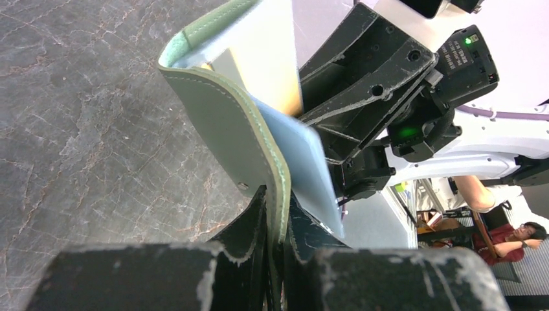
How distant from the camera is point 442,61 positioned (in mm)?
248

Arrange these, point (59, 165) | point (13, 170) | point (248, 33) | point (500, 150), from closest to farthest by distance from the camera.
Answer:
1. point (248, 33)
2. point (13, 170)
3. point (59, 165)
4. point (500, 150)

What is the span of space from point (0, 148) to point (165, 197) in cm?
13.7

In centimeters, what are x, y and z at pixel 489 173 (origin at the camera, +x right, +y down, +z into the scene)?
(32.7, 2.6, 43.0)

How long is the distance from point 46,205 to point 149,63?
0.198 meters

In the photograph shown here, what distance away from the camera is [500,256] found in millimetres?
2877

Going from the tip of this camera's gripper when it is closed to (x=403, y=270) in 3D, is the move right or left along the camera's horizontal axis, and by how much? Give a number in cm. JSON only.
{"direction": "right", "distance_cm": 1.6}

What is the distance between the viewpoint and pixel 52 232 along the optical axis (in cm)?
21.9

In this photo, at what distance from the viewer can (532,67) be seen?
572 mm

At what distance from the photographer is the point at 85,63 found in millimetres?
283

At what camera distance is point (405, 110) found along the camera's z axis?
283 mm

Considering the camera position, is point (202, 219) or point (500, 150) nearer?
point (202, 219)

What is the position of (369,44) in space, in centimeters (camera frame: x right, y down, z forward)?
(6.6, -8.2, 20.4)

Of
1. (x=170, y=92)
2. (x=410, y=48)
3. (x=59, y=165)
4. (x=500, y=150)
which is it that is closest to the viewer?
(x=410, y=48)

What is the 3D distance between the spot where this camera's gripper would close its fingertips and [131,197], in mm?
193

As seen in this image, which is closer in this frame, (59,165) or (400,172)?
(59,165)

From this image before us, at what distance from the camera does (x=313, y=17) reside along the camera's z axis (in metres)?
0.635

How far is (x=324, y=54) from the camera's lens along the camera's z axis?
198mm

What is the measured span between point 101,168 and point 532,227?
389.8cm

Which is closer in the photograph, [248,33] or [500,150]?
[248,33]

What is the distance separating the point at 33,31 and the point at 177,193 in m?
0.202

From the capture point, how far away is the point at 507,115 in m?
0.349

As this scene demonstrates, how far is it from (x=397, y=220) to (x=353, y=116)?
29.64 inches

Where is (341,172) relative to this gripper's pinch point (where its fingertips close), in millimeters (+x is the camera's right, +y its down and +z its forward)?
(105, 7, 314)

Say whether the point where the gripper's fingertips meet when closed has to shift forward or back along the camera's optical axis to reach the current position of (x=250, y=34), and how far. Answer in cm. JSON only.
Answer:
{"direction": "back", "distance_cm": 2.4}

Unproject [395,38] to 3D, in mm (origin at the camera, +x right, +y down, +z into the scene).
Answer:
(82, -83, 196)

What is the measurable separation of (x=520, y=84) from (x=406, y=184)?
490 millimetres
